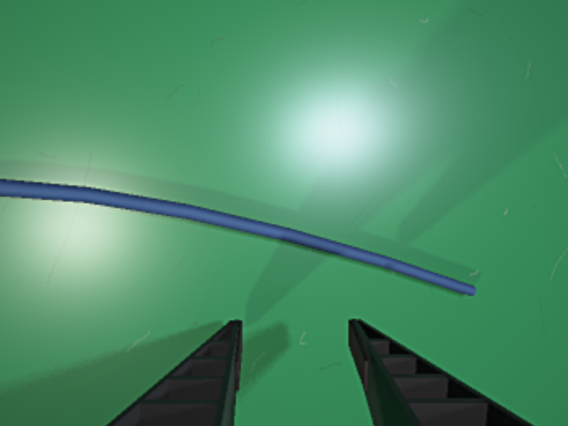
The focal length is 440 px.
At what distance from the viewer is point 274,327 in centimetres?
16.8

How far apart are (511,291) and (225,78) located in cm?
17.4

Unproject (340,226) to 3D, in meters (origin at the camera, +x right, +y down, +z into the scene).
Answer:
(0.022, 0.005, 0.179)

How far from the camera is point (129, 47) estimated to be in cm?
13.8

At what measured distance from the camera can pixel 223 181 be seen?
0.509 feet

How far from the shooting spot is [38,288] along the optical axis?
13.0cm

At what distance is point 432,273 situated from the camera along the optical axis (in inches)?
7.72

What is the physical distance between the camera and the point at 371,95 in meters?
0.18

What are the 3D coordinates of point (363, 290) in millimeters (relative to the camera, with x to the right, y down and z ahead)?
(32, 31, 186)

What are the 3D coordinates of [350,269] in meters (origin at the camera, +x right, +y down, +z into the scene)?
(0.027, 0.022, 0.182)

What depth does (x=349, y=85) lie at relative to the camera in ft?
0.58

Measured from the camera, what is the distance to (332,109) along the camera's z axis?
0.17 metres

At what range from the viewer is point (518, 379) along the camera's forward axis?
0.23m
